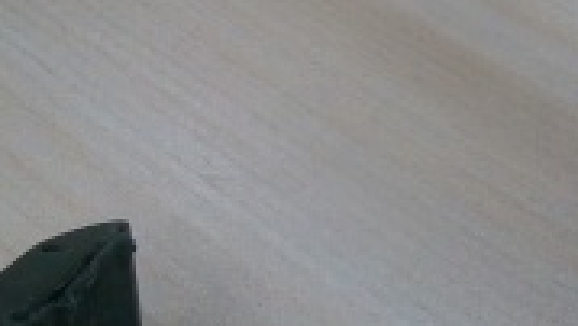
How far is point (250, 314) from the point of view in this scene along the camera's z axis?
0.347 feet

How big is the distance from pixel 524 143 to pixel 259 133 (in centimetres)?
4.5

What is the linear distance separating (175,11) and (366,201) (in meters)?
0.055

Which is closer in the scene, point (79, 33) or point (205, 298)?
point (205, 298)

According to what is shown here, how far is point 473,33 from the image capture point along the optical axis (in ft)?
0.424

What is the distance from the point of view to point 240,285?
0.108 meters

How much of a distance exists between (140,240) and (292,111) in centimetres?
3.4

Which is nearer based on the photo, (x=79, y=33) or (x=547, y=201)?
(x=547, y=201)

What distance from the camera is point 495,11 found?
13.1 cm

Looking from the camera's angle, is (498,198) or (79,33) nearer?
(498,198)

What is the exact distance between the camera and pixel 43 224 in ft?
0.385

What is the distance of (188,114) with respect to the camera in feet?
0.414

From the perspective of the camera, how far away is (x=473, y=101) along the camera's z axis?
0.398 feet

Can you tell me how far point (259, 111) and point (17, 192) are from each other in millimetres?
42

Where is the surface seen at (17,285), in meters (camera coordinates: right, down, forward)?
(-0.026, 0.012, 0.070)

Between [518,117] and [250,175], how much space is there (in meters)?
0.047

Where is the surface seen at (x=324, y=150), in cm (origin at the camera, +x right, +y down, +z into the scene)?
(0.6, -0.2, 11.9)

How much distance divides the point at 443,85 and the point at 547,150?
22 millimetres

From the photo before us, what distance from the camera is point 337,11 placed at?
13.5 cm

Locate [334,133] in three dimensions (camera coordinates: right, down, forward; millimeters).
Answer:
(8, -5, 121)

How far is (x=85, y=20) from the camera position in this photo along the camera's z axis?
140mm
